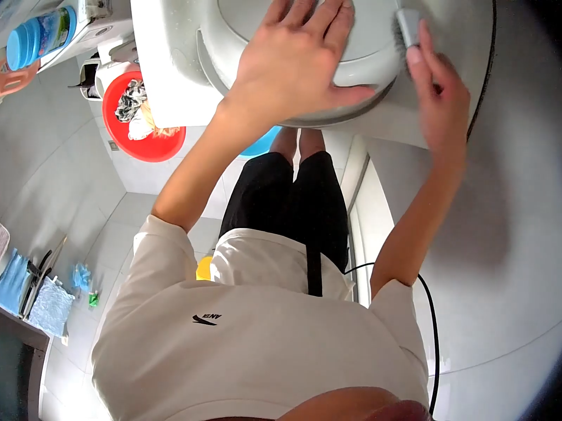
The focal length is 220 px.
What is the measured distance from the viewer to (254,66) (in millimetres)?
162

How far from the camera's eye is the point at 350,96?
197 mm

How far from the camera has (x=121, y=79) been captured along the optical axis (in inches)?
17.59

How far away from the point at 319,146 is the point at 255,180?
1.001 feet

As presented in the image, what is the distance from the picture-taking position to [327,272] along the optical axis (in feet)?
1.478

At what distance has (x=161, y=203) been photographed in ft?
0.909

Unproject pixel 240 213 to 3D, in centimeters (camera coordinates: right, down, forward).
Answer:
(-9.7, 0.8, 52.0)

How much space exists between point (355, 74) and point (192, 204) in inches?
10.18

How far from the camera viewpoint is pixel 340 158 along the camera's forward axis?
47.28 inches

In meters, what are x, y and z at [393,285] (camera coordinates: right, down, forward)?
(0.183, 0.120, 0.301)

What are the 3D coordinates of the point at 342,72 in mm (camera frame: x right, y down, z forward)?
(66, -138, 180)

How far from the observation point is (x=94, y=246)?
119.2 cm

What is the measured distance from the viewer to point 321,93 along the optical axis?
179 millimetres

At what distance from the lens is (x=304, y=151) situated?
0.757 meters
